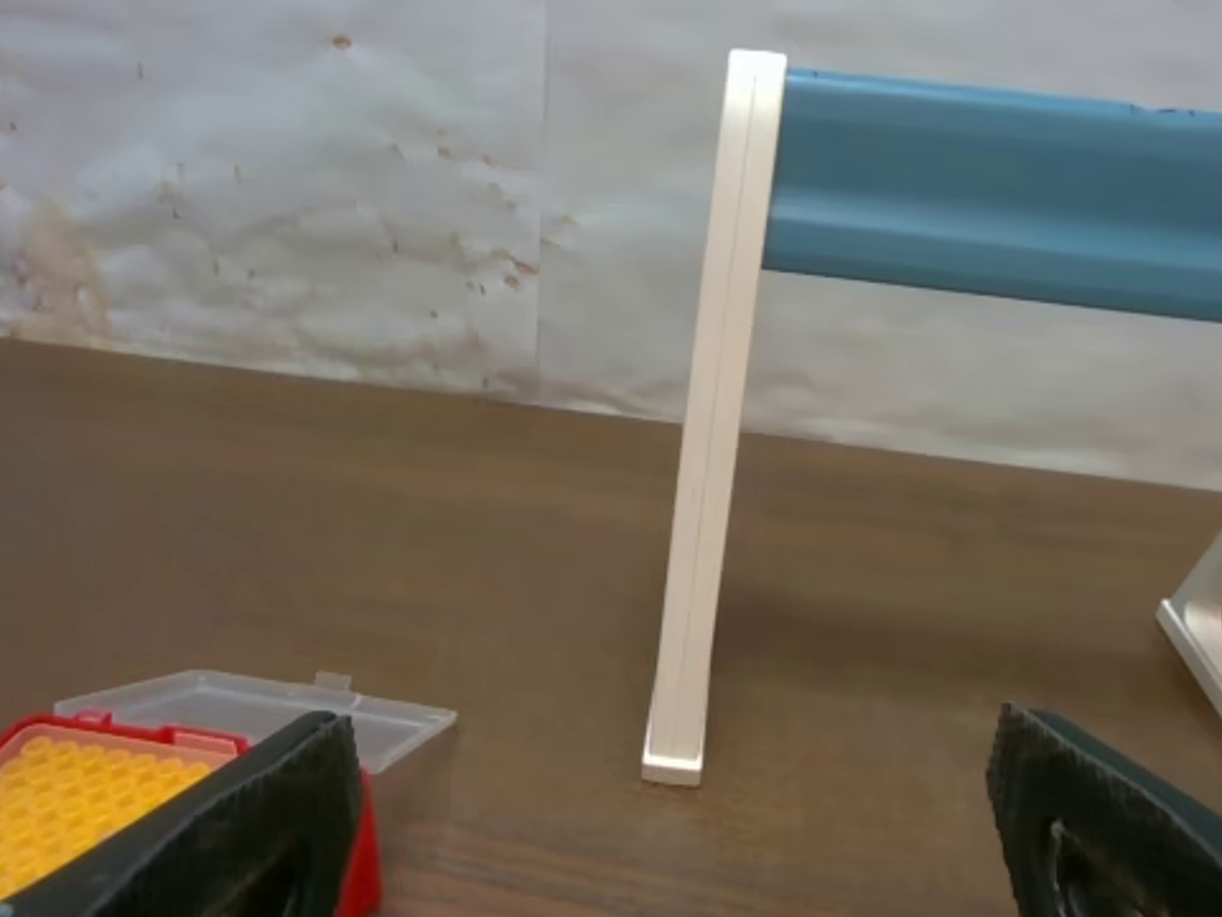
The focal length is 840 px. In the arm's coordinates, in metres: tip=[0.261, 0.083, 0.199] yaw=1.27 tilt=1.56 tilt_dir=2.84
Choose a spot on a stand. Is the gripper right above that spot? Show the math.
Stand: at (1090, 177)
Spot straight below the gripper: below the image
Gap right in the image ≈ 0.140 m
Gap up in the image ≈ 0.239 m
Image right, in the arm's axes = (cos(yaw), sin(yaw)) = (cos(1.27), sin(1.27)) = (0.296, 0.955)
Image up, in the arm's axes = (-sin(yaw), cos(yaw)) = (-0.955, 0.296)
Move = gap right · image right + gap up · image up = 0.140 · (0.296, 0.955) + 0.239 · (-0.955, 0.296) = (-0.187, 0.204) m
Goal = tip + move = (0.261, 0.083) + (-0.187, 0.204) = (0.074, 0.287) m
Distance to move = √((-0.187)² + 0.204²) = 0.277 m
Lined up (within 0.02 m)? 0.277 ≥ 0.02, so no
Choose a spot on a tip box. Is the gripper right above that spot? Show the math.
Tip box: at (44, 790)
Spot straight below the gripper: below the image
Gap right in the image ≈ -0.193 m
Gap up in the image ≈ 0.105 m
Image right, in the arm's axes = (cos(yaw), sin(yaw)) = (cos(1.27), sin(1.27)) = (0.296, 0.955)
Image up, in the arm's axes = (-sin(yaw), cos(yaw)) = (-0.955, 0.296)
Move = gap right · image right + gap up · image up = -0.193 · (0.296, 0.955) + 0.105 · (-0.955, 0.296) = (-0.157, -0.153) m
Goal = tip + move = (0.261, 0.083) + (-0.157, -0.153) = (0.104, -0.070) m
Distance to move = √((-0.157)² + (-0.153)²) = 0.219 m
Lined up (within 0.02 m)? 0.219 ≥ 0.02, so no
